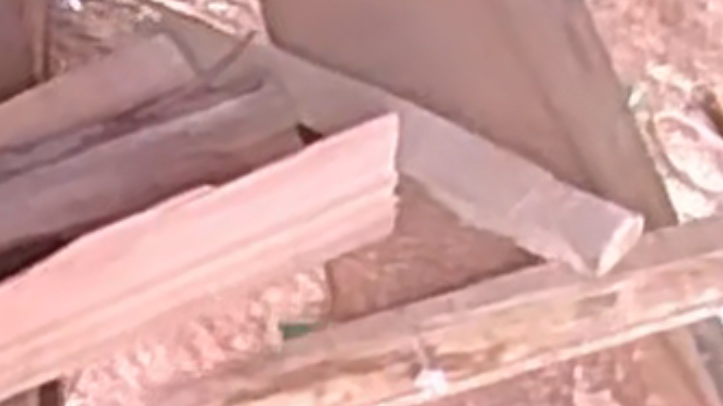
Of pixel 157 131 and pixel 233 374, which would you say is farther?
pixel 157 131

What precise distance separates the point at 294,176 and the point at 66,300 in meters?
0.119

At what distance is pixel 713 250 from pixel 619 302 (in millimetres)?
57

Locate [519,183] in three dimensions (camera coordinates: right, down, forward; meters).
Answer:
(0.078, -0.010, 0.846)

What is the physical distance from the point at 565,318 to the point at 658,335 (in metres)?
0.050

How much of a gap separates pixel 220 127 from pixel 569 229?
185 mm

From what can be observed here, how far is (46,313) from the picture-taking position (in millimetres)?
770

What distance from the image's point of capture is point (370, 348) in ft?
2.618

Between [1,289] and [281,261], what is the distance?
0.145 m

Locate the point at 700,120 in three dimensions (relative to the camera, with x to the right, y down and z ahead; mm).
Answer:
(484, -118, 2456)

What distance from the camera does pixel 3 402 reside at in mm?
798

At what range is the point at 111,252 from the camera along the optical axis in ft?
2.522

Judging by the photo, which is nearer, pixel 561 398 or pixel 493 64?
pixel 561 398

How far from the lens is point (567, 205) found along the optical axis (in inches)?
32.93

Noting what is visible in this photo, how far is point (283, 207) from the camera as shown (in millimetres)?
805

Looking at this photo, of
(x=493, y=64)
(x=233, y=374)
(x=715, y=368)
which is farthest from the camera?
(x=493, y=64)

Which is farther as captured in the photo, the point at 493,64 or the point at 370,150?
the point at 493,64

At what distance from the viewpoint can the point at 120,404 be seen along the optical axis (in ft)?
5.113

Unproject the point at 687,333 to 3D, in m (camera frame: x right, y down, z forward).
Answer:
(0.159, 0.064, 0.841)

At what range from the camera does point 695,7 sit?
103.21 inches

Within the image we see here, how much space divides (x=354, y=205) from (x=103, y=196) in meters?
0.122

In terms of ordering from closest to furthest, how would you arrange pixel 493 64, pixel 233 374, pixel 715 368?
pixel 233 374, pixel 715 368, pixel 493 64

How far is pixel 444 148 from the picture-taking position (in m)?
0.862
